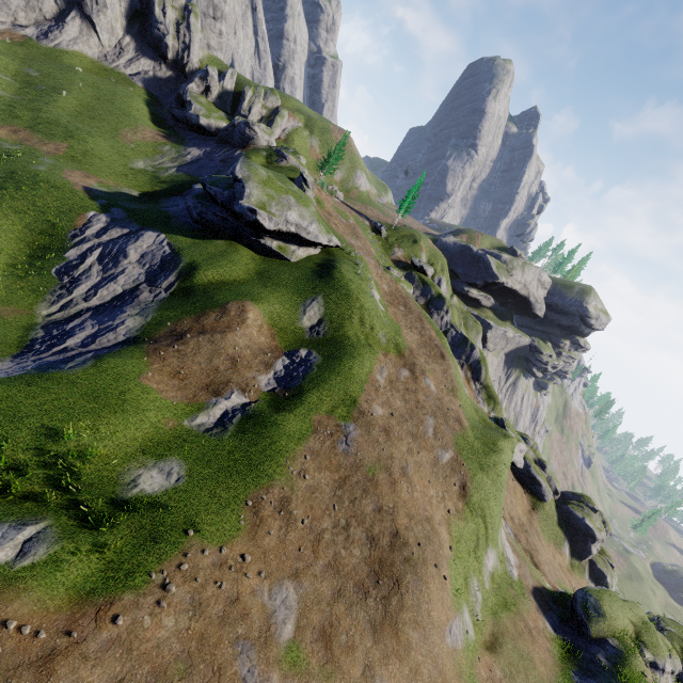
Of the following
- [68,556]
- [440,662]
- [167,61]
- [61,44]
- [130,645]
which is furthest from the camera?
[167,61]

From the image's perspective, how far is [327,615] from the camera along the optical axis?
46.9 ft

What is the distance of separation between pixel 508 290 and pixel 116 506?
7043cm

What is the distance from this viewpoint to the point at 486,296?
221 ft

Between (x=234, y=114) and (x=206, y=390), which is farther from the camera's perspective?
(x=234, y=114)

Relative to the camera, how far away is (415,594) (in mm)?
16203

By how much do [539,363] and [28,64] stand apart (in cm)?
10274

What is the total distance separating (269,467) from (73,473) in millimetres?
8587

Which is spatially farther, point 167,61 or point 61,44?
point 167,61

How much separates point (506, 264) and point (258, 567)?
2721 inches

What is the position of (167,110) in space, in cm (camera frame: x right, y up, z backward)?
(-2927, 3875, -5728)

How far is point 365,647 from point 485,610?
1113cm

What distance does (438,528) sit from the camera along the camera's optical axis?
19672 mm

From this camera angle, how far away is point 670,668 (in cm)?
2447

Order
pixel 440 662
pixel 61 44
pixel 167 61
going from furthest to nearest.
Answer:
1. pixel 167 61
2. pixel 61 44
3. pixel 440 662

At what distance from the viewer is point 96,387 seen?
60.0 ft

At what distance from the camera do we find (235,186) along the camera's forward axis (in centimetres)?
3309

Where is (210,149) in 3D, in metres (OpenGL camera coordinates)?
(-19.75, 28.94, -51.59)

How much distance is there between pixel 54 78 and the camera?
48156mm

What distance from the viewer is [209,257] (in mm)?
31578

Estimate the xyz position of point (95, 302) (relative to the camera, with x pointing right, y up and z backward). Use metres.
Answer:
(-20.15, 3.19, -27.97)

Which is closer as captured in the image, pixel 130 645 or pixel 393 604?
pixel 130 645

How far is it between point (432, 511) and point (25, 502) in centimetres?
1994
